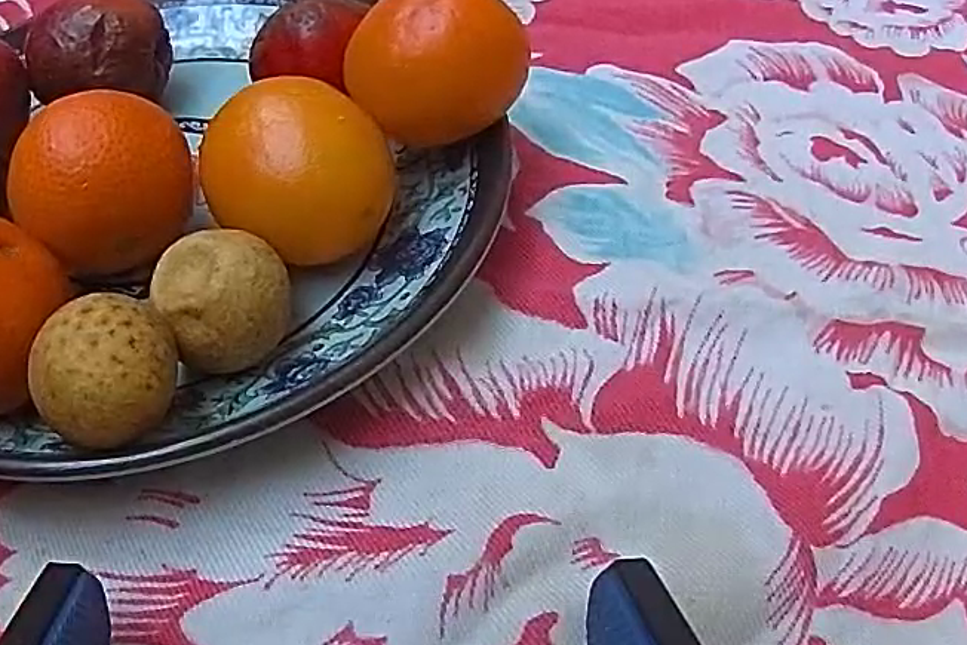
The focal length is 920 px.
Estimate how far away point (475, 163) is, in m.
0.17
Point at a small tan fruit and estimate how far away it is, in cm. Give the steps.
Position in the image: (221, 291)
Edges: (191, 235), (261, 360)
Size in pixels = √((261 − 191)² + (360 − 235)²) = 143 px
True size ≈ 2.3 cm
Distance from the camera = focal length × true size / size in pixels = 920 × 2.3 / 143 = 14.8 cm
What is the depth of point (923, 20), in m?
0.23
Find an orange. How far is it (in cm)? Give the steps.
Position in the image: (436, 64)
Edges: (381, 1), (495, 120)
Size in pixels = √((495 − 381)² + (120 − 1)²) = 165 px
True size ≈ 3.0 cm
Distance from the camera = focal length × true size / size in pixels = 920 × 3.0 / 165 = 16.7 cm
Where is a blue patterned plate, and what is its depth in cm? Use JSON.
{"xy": [353, 312], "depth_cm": 15.6}
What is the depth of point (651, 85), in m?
0.20
